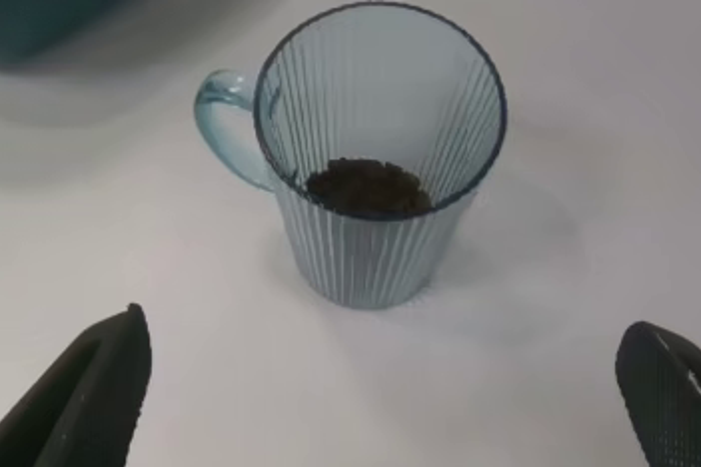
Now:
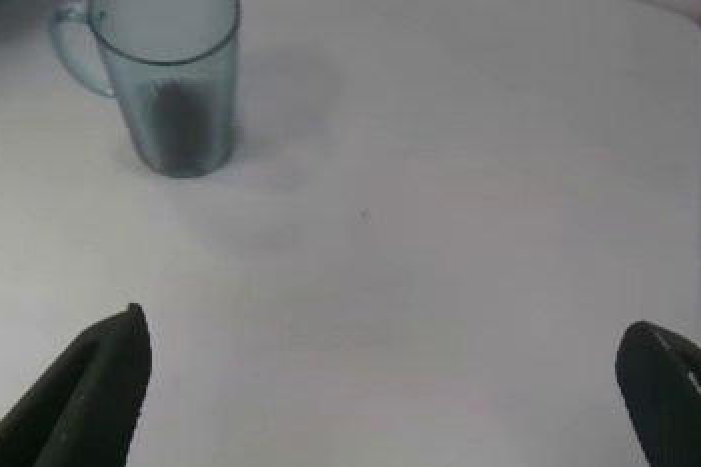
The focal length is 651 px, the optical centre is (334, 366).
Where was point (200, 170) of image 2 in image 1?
[382, 302]
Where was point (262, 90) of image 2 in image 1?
hidden
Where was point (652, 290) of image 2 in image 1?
out of view
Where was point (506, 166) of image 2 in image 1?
out of view
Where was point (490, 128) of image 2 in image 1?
out of view
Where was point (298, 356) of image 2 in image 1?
out of view
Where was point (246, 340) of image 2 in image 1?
out of view
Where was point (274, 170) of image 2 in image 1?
[488, 309]
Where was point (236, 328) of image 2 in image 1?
out of view
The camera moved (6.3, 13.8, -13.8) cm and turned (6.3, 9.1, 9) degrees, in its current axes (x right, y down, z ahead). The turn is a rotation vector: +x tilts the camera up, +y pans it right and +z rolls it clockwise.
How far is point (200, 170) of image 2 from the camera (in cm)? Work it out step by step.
Match in image 1: (382, 302)
Lens distortion: small
Without the rotation = (382, 302) rotated by (-6.3, -9.1, -9) degrees = (274, 375)
Parallax in y = 375 - 170 = 205 px
Pixels from centre = 375 - 366 = 9 px
Depth = (focal length × move down - pixels from centre × move ahead) / parallax = (651 × 13.8 - 9 × (-13.8)) / 205 = (8983.8 - (-124.2)) / 205 = 9108 / 205 = 44.4 cm
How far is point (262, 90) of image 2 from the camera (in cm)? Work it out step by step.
Match in image 1: hidden, so can't triangulate
Depth ≈ 48.0 cm
